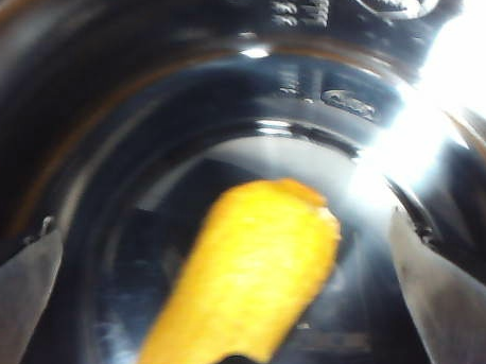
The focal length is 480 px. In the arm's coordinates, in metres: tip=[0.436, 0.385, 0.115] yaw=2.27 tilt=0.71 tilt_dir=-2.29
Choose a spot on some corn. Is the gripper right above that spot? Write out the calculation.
Corn: pixel (243, 290)
Spot straight below the gripper: (231, 235)
Error right in the image ≈ 0.003 m
Error up in the image ≈ -0.015 m
Image right, in the arm's axes = (cos(yaw), sin(yaw)) = (cos(2.27), sin(2.27)) = (-0.644, 0.765)
Image up, in the arm's axes = (-sin(yaw), cos(yaw)) = (-0.765, -0.644)
Move = error right · image right + error up · image up = 0.003 · (-0.644, 0.765) + (-0.015) · (-0.765, -0.644) = (0.010, 0.012) m
Target = tip + move = (0.436, 0.385) + (0.010, 0.012) = (0.446, 0.397) m
Distance to move = √(0.010² + 0.012²) = 0.016 m
Lined up (within 0.02 m)? 0.016 < 0.02, so yes
